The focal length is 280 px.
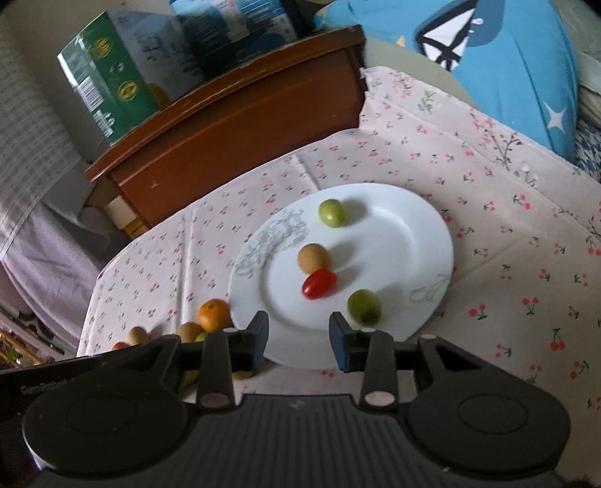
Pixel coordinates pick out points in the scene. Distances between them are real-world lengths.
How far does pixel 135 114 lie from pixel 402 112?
38.0 cm

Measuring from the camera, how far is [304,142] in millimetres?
433

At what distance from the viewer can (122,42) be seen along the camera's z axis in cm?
24.9

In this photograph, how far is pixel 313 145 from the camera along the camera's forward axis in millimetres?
422

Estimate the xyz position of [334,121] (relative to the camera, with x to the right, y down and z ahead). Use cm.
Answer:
(6.0, -21.3, 41.5)

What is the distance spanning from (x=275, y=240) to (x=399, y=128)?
0.750 feet

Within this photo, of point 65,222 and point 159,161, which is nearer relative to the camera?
point 159,161

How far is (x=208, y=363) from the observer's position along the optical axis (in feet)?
0.238

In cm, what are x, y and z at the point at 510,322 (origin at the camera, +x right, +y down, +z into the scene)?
(15.1, 5.0, 15.0)

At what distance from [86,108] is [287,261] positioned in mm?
400

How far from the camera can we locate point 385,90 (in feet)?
1.075

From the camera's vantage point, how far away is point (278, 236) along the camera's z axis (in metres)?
0.300

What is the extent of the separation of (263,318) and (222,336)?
1.56 inches

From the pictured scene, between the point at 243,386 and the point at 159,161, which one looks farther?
the point at 159,161

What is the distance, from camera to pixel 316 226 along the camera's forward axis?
0.964 feet

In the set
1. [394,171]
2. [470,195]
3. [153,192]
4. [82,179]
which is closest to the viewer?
[470,195]

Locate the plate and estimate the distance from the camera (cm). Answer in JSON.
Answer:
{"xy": [413, 240], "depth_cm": 23.1}

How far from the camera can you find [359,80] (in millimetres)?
374
